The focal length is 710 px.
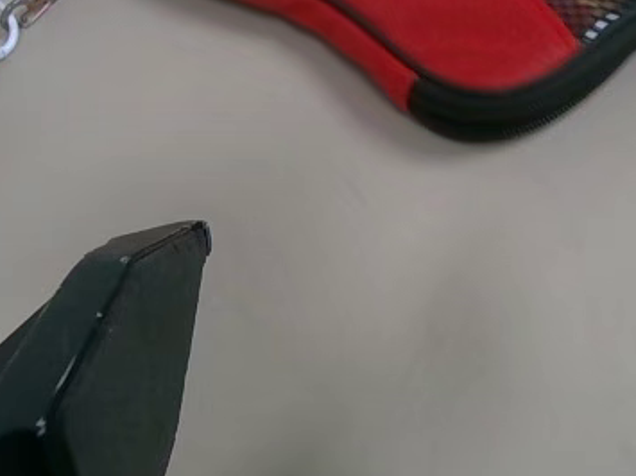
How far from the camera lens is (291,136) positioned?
21.8 cm

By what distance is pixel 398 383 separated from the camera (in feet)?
0.562

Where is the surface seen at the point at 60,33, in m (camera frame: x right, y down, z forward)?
(-0.086, -0.069, 0.239)

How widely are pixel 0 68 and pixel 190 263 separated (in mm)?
167

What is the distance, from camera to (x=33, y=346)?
2.68 inches

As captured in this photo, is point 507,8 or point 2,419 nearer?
point 2,419

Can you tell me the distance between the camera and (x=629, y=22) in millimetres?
220

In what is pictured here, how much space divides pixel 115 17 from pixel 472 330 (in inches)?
6.29

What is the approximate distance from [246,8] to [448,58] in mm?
77

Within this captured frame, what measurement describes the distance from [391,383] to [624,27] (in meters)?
0.141

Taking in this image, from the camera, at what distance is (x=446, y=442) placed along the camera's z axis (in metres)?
0.162

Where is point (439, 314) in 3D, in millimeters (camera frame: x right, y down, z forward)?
(32, 20, 183)

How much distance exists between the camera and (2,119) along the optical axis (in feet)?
0.714

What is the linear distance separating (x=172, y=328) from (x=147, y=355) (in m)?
0.011

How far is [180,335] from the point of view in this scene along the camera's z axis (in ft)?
0.303

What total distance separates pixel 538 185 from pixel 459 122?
31mm

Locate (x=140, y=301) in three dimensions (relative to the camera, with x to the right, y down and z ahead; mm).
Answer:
(-18, 7, 77)

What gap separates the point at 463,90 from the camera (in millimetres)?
207

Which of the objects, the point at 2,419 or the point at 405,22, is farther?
the point at 405,22

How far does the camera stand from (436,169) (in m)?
0.210
